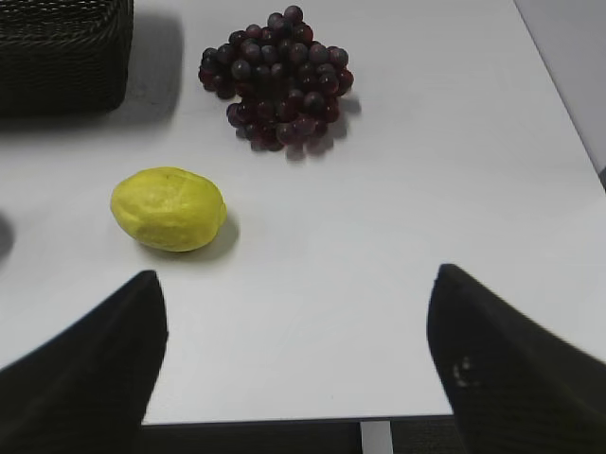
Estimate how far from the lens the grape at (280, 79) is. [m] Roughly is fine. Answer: 0.43 m
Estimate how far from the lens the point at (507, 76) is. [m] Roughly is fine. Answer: 0.48 m
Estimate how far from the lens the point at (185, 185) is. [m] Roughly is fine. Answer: 0.34 m
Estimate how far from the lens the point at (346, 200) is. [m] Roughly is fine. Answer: 0.39 m
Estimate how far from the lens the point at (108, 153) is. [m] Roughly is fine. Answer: 0.43 m
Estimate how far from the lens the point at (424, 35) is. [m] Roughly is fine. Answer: 0.52 m
